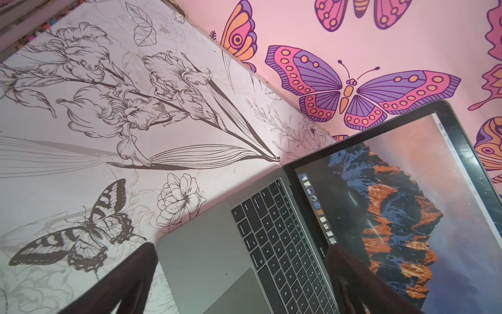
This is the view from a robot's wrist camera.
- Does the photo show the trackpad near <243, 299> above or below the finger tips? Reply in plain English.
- The trackpad near <243, 299> appears below the finger tips in the photo.
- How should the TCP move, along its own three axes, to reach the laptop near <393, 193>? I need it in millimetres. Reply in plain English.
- The hand-frame displacement from the fingertips to the laptop near <393, 193> is 197 mm to the right, 59 mm down and 121 mm forward.
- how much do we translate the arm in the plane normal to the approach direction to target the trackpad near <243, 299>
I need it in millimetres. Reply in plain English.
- You'd go 1 mm to the right and 154 mm down.
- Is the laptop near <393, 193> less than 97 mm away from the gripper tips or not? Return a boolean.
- false
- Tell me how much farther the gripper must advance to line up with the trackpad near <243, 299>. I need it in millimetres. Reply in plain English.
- It's 53 mm.
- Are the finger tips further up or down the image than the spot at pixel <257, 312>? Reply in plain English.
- The finger tips are further up in the image.
